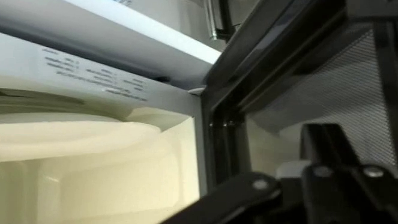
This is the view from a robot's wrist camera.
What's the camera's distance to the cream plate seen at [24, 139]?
The depth at the cream plate seen at [24, 139] is 430 mm.
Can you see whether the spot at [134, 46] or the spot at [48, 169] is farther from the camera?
In this photo, of the spot at [134, 46] and the spot at [48, 169], the more distant one is the spot at [48, 169].
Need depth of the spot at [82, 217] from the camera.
The range from the camera to the spot at [82, 217] is 569 mm.
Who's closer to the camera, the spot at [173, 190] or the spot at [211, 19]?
Between the spot at [173, 190] and the spot at [211, 19], the one that comes first in depth is the spot at [173, 190].
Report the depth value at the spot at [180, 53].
The distance between the camera and the spot at [180, 53] comes out to 452 mm.
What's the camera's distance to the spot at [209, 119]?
The depth of the spot at [209, 119] is 488 mm.
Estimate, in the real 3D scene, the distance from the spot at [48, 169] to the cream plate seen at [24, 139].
The distance of the spot at [48, 169] from the cream plate seen at [24, 139] is about 189 mm.
